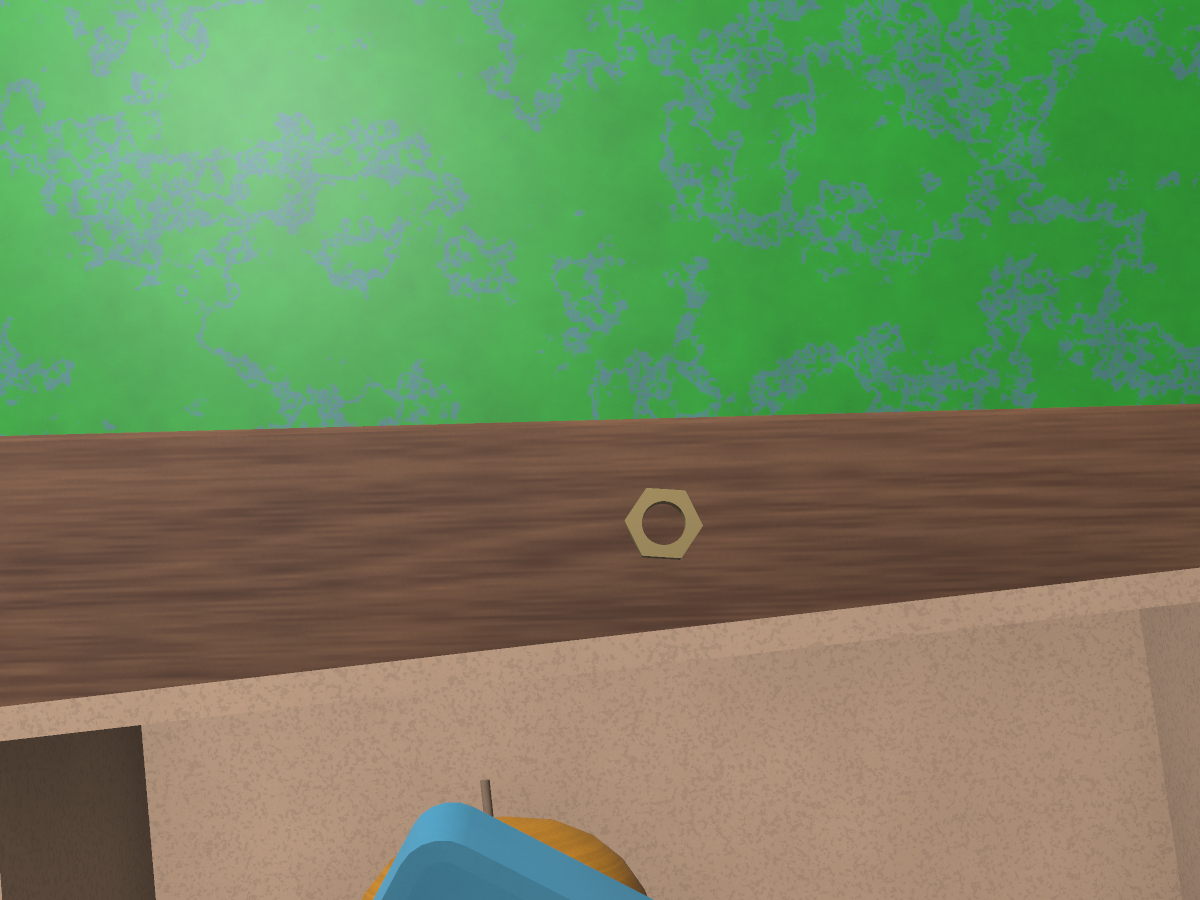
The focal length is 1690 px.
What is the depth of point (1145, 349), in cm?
119.8
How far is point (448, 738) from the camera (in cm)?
47.9
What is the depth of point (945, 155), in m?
1.21
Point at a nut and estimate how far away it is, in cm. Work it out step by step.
Location: (675, 501)
Edge pixels: (641, 556), (685, 490)
Size in the image = √((685 − 641)² + (556 − 490)²) = 79 px
Real size ≈ 2.3 cm
Depth = focal length × real size / size in the image = 1690 × 2.3 / 79 = 49.2 cm
